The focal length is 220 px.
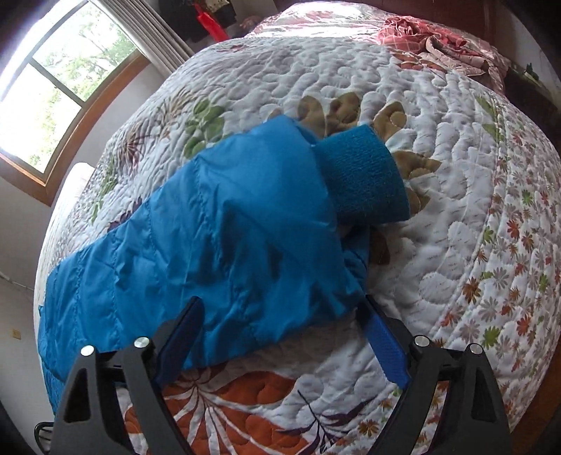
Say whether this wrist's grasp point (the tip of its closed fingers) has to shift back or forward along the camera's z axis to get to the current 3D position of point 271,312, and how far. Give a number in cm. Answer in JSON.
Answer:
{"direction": "back", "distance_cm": 1.9}

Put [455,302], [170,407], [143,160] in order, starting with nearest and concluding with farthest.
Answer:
[455,302] < [170,407] < [143,160]

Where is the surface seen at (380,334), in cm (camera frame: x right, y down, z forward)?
(4.4, 4.2, 8.1)

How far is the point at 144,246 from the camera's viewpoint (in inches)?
6.12

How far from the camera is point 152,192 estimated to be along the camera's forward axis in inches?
6.72

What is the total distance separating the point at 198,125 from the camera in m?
0.166

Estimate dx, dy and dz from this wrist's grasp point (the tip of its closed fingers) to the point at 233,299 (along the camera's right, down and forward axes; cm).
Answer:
(-2.8, -0.2, -1.1)

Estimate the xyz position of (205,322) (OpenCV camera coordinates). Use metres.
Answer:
(-0.046, 0.052, 0.121)

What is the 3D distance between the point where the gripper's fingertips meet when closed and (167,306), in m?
0.081

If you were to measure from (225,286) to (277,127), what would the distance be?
0.099 meters

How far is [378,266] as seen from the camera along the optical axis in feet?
0.359

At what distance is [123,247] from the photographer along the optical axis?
16.3cm

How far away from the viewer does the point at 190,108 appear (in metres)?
0.177

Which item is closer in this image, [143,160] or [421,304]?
[421,304]

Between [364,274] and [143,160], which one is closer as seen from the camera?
[364,274]

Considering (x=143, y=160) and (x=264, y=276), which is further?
(x=143, y=160)

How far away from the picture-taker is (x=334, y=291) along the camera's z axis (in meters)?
0.097

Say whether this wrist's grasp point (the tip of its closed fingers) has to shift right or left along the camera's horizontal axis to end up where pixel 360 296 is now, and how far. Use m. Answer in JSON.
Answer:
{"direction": "right", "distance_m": 0.038}

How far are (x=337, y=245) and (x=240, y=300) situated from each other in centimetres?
6.2

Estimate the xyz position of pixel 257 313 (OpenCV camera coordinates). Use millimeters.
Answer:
(-12, 41, 113)

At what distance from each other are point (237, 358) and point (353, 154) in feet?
0.471

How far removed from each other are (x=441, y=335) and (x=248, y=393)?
4.99 inches

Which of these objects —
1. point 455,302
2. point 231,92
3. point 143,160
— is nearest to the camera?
point 455,302

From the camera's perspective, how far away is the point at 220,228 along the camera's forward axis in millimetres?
117

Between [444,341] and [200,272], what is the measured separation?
14.8 centimetres

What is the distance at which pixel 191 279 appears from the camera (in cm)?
12.6

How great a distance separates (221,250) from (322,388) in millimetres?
102
